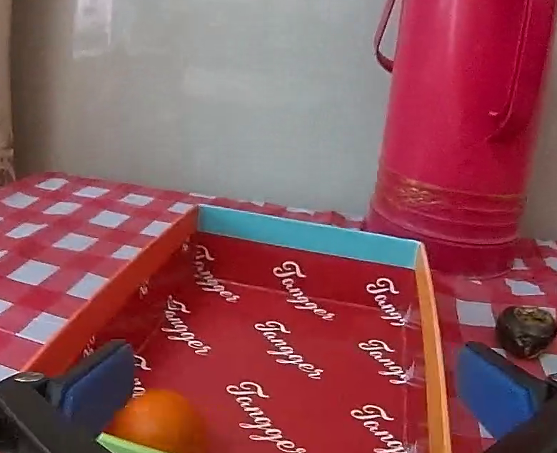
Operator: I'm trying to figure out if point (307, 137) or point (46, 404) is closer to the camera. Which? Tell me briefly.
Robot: Point (46, 404) is closer to the camera.
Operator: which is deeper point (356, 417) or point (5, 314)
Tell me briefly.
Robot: It's point (5, 314).
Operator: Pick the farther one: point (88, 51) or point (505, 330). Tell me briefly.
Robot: That would be point (88, 51).
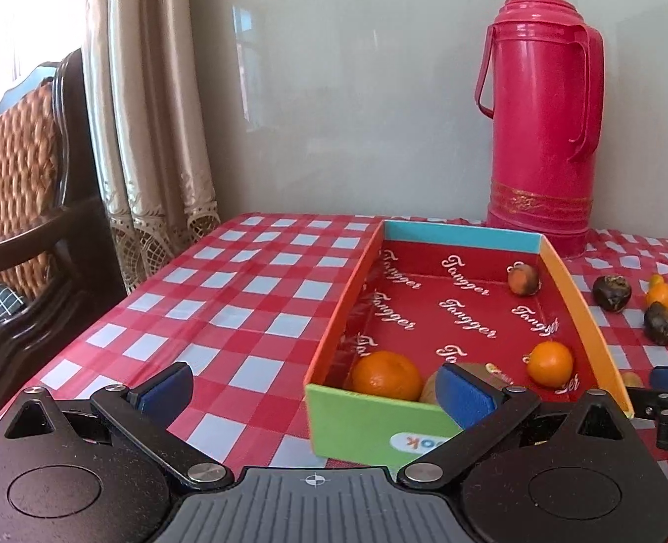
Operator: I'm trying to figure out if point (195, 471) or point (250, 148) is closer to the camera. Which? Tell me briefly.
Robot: Point (195, 471) is closer to the camera.
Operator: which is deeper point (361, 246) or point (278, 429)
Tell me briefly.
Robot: It's point (361, 246).
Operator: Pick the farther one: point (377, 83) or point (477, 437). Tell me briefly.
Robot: That would be point (377, 83).
